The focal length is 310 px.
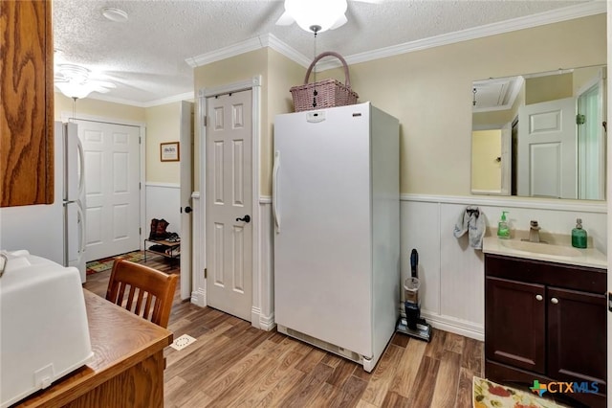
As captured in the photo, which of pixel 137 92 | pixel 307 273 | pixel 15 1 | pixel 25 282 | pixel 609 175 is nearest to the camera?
pixel 15 1

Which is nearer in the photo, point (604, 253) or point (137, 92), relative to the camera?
point (604, 253)

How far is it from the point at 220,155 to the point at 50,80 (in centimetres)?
217

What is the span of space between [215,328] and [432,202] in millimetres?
2068

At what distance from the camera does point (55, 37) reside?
2.47 metres

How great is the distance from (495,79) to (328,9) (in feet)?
4.76

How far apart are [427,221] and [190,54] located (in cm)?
254

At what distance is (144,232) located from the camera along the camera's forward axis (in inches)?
195

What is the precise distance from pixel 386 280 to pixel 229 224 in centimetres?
141

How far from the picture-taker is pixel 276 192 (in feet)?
7.64

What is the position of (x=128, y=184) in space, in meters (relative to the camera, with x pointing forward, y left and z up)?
(4.70, 2.73, 0.30)

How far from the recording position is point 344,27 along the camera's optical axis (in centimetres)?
222

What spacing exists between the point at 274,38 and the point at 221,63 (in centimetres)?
60

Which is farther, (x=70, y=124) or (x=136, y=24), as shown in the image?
(x=70, y=124)

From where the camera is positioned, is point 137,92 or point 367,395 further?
point 137,92

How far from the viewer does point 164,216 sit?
4641 millimetres

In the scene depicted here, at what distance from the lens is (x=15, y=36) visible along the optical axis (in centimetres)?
55

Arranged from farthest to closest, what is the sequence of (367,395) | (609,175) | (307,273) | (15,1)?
(307,273)
(367,395)
(609,175)
(15,1)

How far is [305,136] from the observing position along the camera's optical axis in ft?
7.09

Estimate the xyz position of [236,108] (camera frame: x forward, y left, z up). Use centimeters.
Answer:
(262, 60, 82)

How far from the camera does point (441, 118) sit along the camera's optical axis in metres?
2.42

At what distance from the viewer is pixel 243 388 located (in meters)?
1.85

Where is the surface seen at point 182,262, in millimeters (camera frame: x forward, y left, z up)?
(3090, 1254, -595)
